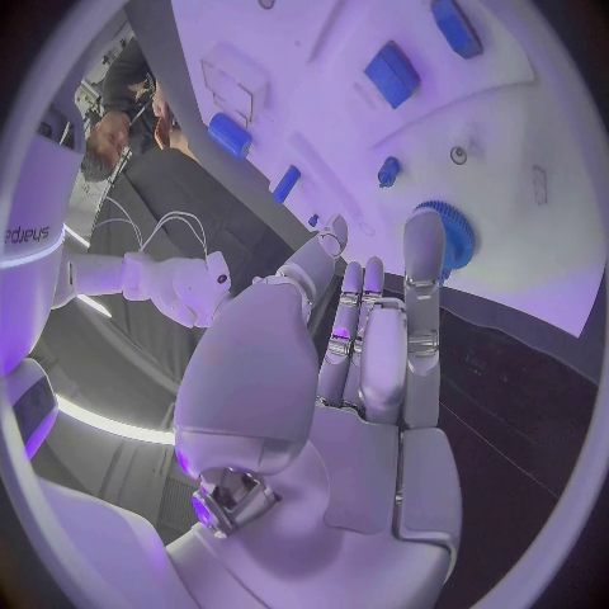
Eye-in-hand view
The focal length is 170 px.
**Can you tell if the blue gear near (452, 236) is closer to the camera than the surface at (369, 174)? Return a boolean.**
True

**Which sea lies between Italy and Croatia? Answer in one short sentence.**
The Adriatic Sea lies between Italy and Croatia.

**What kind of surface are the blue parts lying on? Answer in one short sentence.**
They are on a white tabletop lit with a purplish light.

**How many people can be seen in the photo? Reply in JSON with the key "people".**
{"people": 1}

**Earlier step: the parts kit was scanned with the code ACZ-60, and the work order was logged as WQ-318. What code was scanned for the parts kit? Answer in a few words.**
ACZ-60

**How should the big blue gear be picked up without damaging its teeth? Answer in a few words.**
Grip it gently by opposite edges

